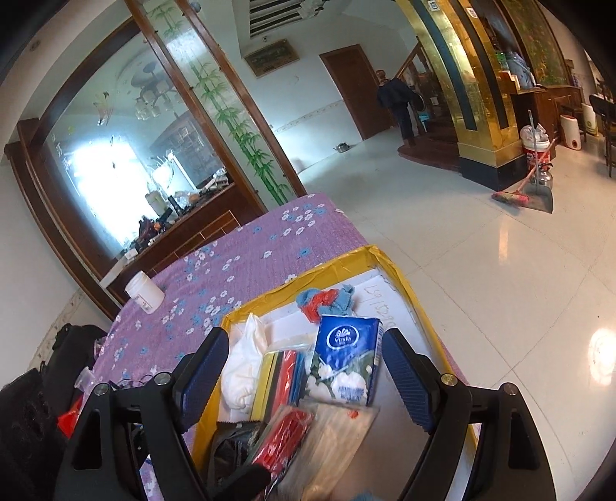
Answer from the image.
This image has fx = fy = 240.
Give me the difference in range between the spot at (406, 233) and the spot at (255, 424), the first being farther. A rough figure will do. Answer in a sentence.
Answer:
The spot at (406, 233) is 136 cm farther back.
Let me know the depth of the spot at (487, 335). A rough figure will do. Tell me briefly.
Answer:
Roughly 77 cm from the viewpoint.
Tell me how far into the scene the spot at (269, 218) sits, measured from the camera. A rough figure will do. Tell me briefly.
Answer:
Around 67 cm.
